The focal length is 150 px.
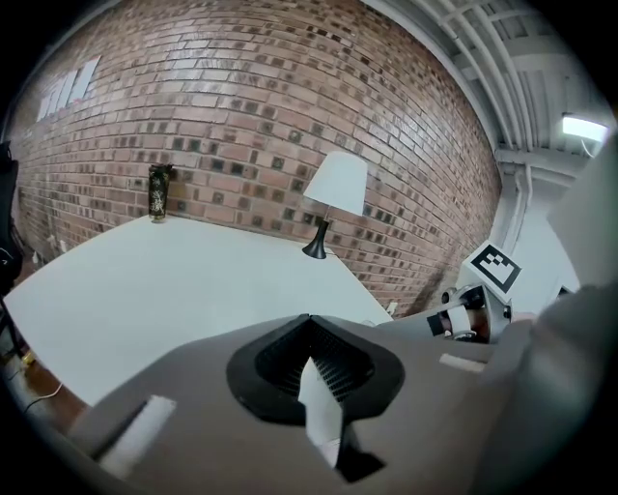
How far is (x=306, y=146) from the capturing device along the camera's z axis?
509 mm

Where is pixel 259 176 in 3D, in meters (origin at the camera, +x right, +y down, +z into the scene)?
(-0.189, -0.265, 0.512)

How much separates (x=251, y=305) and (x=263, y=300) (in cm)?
2.8

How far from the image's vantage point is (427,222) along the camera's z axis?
829 mm

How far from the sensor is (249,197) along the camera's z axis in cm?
53.2

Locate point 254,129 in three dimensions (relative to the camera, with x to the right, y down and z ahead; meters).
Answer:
(-0.201, -0.434, 0.439)

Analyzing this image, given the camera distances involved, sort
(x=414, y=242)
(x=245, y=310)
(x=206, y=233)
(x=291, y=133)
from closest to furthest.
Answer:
(x=245, y=310), (x=206, y=233), (x=291, y=133), (x=414, y=242)

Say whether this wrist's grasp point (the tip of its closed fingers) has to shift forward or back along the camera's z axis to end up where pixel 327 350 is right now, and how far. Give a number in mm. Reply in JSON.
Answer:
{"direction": "back", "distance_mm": 33}

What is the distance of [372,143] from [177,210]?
89.2 cm

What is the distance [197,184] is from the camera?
458 mm

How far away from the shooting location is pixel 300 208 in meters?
0.598

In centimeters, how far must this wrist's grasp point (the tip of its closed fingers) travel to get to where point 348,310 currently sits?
23.4

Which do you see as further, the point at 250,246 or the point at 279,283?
the point at 250,246

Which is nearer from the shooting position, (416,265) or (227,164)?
(227,164)

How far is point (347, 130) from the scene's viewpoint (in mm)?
514

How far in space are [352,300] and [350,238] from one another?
0.412m

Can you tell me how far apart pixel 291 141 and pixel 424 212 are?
0.888 meters

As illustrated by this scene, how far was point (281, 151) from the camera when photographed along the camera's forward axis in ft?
1.623

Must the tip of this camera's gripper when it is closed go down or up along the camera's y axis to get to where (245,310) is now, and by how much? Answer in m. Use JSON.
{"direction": "down", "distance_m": 0.058}

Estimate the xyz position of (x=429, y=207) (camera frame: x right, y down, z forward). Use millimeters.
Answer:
(795, -253, 785)

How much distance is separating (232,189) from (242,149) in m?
0.159

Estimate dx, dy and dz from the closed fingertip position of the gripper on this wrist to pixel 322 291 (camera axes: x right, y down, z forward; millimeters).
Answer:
(25, 61, 244)

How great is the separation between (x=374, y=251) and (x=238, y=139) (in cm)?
83.9

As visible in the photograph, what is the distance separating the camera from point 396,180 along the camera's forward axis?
0.655m

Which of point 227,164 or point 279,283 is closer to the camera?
point 279,283

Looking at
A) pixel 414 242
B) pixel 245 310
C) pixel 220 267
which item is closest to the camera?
pixel 245 310

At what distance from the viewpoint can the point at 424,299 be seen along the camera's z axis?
123.0 cm
